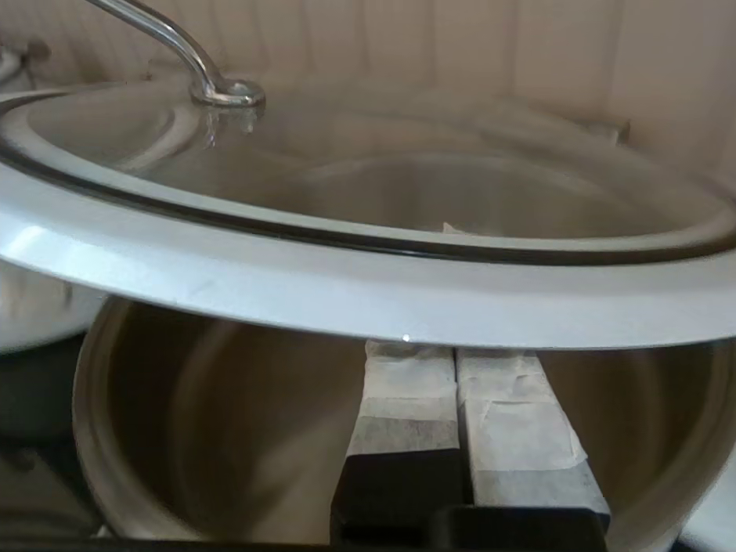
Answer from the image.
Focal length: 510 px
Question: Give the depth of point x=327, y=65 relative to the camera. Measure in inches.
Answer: 20.4 in

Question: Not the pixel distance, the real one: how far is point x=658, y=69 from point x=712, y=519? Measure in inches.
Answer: 10.9 in

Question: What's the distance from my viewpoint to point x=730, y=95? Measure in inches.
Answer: 11.7 in

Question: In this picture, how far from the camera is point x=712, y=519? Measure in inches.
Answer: 7.1 in

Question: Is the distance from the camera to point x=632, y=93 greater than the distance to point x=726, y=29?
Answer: yes

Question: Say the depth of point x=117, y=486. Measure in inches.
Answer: 7.7 in

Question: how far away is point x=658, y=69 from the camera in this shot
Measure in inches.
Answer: 12.5 in

